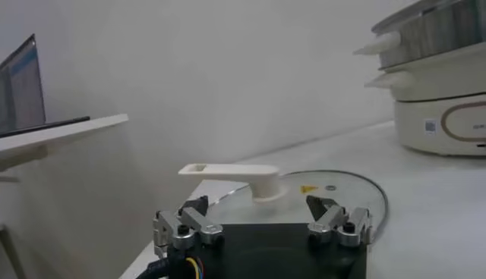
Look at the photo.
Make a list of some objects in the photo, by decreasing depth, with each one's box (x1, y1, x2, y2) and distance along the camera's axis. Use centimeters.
laptop: [0, 34, 90, 138]; 73.1 cm
glass pot lid: [207, 170, 388, 238]; 34.9 cm

